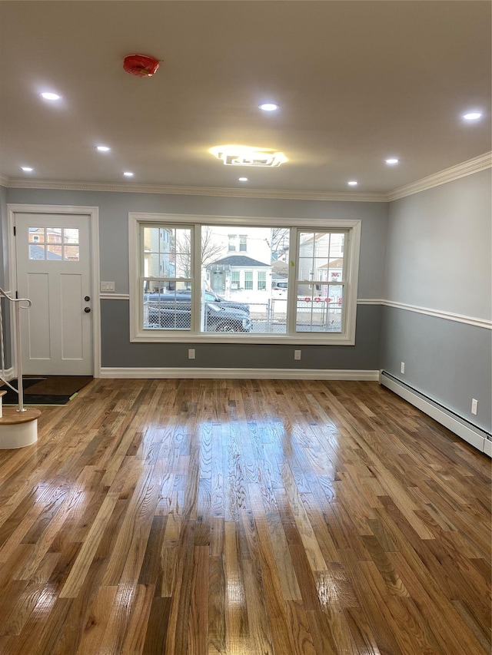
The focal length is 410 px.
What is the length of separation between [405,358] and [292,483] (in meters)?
2.61

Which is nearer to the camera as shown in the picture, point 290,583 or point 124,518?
point 290,583

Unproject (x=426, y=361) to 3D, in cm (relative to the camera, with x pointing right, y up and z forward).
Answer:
(189, -35, 432)

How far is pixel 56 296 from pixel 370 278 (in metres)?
4.04

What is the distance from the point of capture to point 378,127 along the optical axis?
9.15ft

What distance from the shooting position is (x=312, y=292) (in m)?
5.50

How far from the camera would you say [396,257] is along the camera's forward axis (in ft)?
16.6

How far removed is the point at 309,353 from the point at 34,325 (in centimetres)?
354

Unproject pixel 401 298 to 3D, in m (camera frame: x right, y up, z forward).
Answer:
(1.85, 0.35, 4.90)

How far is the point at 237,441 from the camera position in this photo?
3.46 metres

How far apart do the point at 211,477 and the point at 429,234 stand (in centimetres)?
326

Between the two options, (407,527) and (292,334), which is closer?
(407,527)

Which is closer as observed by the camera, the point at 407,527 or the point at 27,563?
the point at 27,563

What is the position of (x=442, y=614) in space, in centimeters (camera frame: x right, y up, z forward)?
(83, -121, 174)

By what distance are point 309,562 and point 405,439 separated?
192 centimetres

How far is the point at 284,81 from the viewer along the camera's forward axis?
2133 millimetres

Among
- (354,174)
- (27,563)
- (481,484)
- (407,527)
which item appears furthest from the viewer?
(354,174)

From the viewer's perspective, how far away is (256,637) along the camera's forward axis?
161 centimetres

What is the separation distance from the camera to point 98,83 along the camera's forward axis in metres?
2.21

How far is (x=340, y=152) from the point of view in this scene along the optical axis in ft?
11.1

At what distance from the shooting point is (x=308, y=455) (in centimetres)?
324

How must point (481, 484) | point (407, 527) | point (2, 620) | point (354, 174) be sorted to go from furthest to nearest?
point (354, 174), point (481, 484), point (407, 527), point (2, 620)

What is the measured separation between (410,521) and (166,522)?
1414 millimetres
